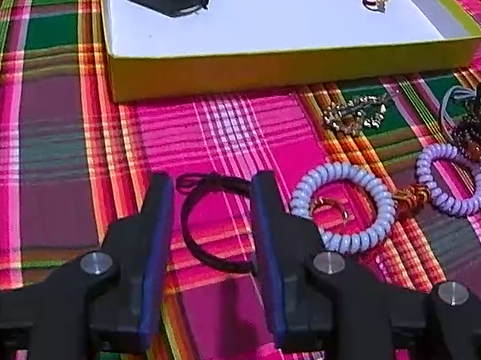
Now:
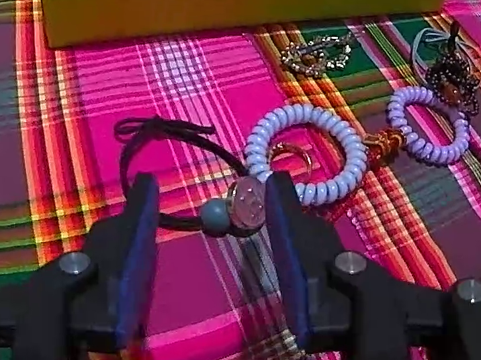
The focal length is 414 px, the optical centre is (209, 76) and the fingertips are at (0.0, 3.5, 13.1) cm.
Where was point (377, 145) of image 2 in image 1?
[405, 200]
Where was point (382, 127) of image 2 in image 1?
[410, 183]
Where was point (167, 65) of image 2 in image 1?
[222, 123]
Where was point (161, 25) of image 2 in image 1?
[216, 85]
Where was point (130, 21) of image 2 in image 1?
[189, 82]
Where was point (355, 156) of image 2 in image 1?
[385, 210]
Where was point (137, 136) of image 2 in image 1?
[196, 189]
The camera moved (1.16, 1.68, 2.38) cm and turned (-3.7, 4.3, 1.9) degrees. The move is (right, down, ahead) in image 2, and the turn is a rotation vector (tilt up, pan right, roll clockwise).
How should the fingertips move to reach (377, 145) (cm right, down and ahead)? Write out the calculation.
In image 1: (405, 200)
Lens distortion: too large to triangulate
Estimated depth ≈ 17.6 cm
Right of the camera ≈ 7.7 cm
Down from the camera ≈ 3.1 cm
From the fingertips = (right, down, depth) - fingertips = (7.7, 3.1, 17.6) - (0.0, 3.5, 13.1) = (7.7, -0.4, 4.5) cm
Between the fingers? no
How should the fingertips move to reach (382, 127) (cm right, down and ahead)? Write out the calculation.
In image 1: (410, 183)
Lens distortion: too large to triangulate
Estimated depth ≈ 20.0 cm
Right of the camera ≈ 8.9 cm
Down from the camera ≈ 2.6 cm
From the fingertips = (right, down, depth) - fingertips = (8.9, 2.6, 20.0) - (0.0, 3.5, 13.1) = (8.9, -0.9, 6.9) cm
Between the fingers? no
